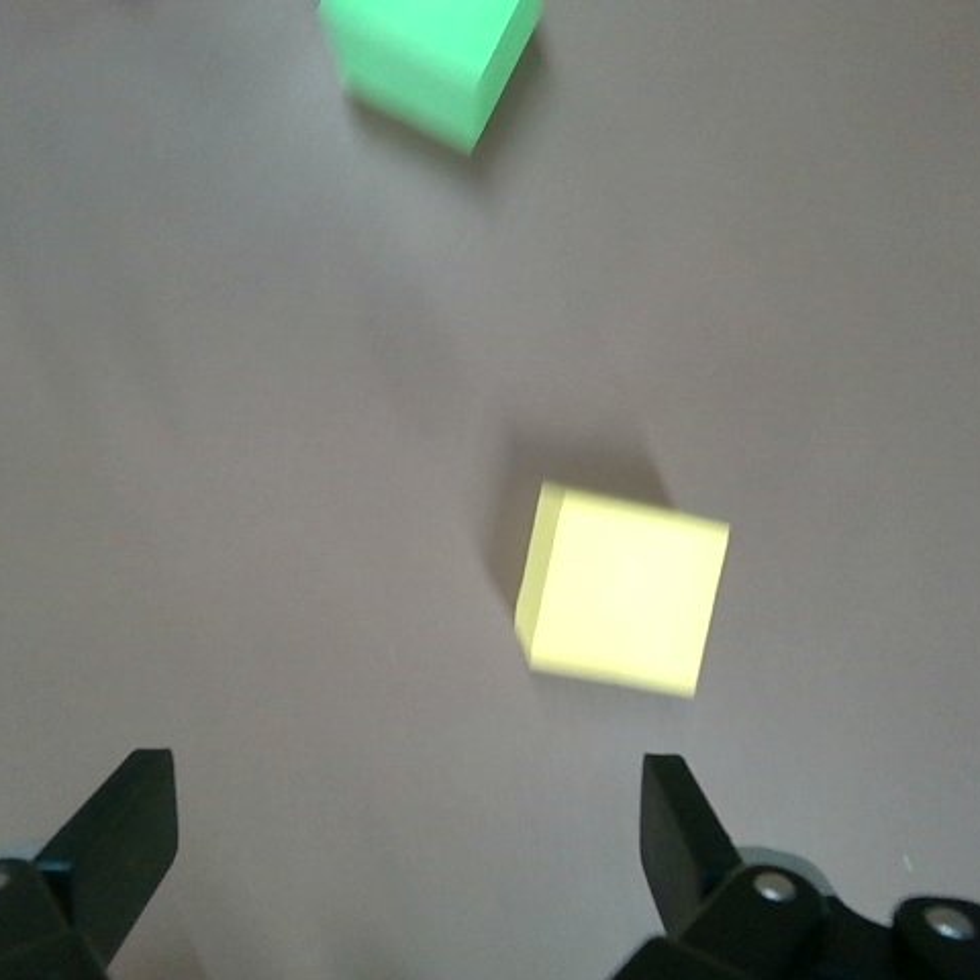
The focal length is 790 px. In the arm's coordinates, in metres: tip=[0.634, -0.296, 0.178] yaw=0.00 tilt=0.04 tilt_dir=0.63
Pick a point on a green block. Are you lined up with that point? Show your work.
Green block: pixel (425, 62)
Going straight down, the gripper lands at: (419, 615)
Offset right in the image ≈ 0.006 m
Offset up in the image ≈ 0.211 m
Image right, in the arm's axes = (cos(yaw), sin(yaw)) = (cos(0.00), sin(0.00)) = (1.000, 0.000)
Image up, in the arm's axes = (-sin(yaw), cos(yaw)) = (0.000, 1.000)
Move = offset right × image right + offset up × image up = 0.006 × (1.000, 0.000) + 0.211 × (0.000, 1.000) = (0.006, 0.211) m
Target = tip + move = (0.634, -0.296) + (0.006, 0.211) = (0.640, -0.085) m
Length of the move = √(0.006² + 0.211²) = 0.211 m
Lined up (within 0.02 m)? 0.211 ≥ 0.02, so no
